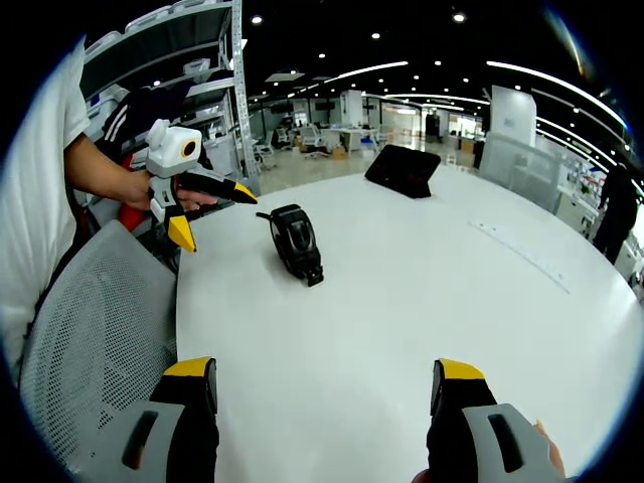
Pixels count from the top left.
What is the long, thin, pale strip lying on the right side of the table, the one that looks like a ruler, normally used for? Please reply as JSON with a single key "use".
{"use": "measuring lengths and drawing straight lines"}
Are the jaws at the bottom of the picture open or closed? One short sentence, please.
The gripper is open.
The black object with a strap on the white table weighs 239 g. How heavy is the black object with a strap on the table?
239 g
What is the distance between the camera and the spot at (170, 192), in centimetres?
21.0cm
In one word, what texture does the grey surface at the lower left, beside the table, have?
Mesh
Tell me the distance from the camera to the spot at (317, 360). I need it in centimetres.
18.8cm
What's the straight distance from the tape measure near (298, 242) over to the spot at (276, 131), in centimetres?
574.6cm
